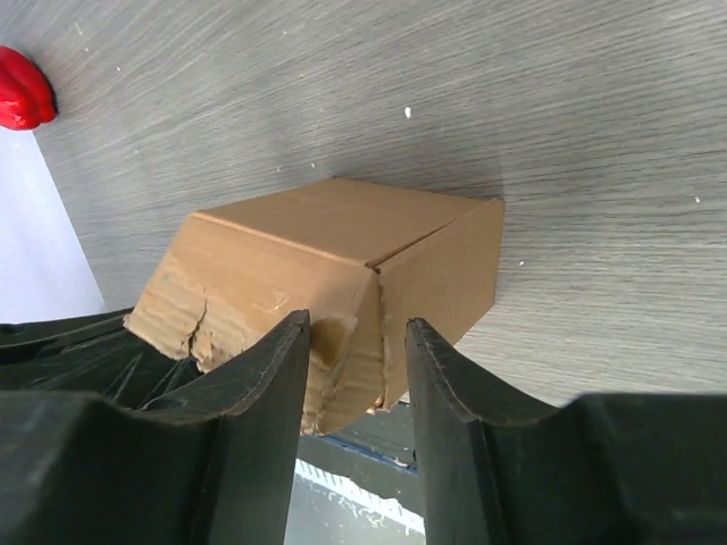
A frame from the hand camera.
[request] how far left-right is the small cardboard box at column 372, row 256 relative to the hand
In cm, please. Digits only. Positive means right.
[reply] 0.5
